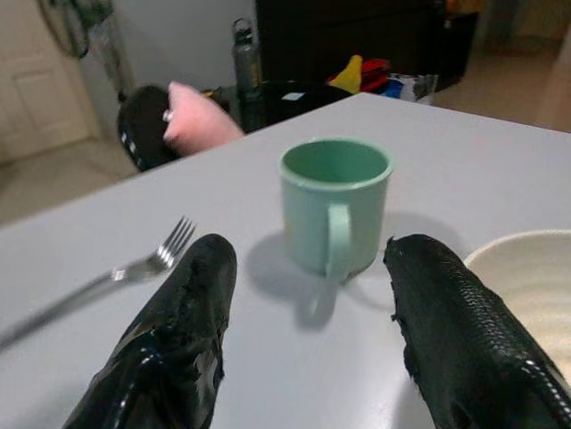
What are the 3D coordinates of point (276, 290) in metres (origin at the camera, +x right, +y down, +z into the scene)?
(-0.007, 0.056, 0.260)

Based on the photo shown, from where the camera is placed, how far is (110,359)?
6.3 cm

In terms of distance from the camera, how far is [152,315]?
6.6cm

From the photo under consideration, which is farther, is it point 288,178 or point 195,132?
point 195,132

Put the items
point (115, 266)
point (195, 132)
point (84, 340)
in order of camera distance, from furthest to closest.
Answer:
point (195, 132) > point (115, 266) > point (84, 340)

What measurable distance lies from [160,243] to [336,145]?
17.0 centimetres

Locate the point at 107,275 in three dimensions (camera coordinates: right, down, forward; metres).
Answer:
(-0.139, 0.049, 0.281)

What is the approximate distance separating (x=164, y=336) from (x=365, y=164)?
0.243 m

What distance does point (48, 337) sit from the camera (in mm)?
237

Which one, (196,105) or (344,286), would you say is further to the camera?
(196,105)

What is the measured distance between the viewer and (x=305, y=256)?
270 millimetres

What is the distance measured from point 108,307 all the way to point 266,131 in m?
0.339

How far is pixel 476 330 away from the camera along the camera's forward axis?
0.061 m

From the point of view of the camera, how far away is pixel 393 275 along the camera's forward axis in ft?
0.308

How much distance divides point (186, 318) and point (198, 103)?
787 millimetres

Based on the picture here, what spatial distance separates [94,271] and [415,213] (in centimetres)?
27.4

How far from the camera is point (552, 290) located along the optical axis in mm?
205

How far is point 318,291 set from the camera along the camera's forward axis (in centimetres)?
25.6

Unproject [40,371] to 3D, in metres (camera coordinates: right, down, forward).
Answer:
(-0.147, 0.096, 0.217)

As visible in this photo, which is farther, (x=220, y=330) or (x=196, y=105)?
(x=196, y=105)

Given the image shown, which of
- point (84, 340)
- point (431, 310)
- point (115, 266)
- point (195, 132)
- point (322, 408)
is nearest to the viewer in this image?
point (431, 310)

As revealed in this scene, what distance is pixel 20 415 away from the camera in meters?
0.197

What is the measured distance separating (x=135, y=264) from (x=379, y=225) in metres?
0.193
